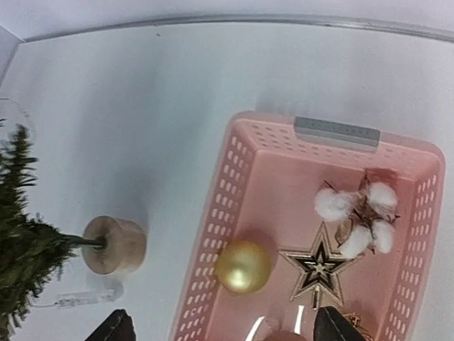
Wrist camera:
**Question:** Viewing this image upside down (turned, not mirrored), which side of the cotton sprig at (x=356, y=216) is the gold ball at (x=243, y=265) on, left or right?
**Answer:** right

**Question:** When the gripper slides sideways to push the cotton sprig at (x=356, y=216), which side of the gripper trails, left or right, from the camera's view?
**Answer:** left

**Question:** To turn away from the star at (x=317, y=269), should the wrist camera pan left or right?
**Answer:** left

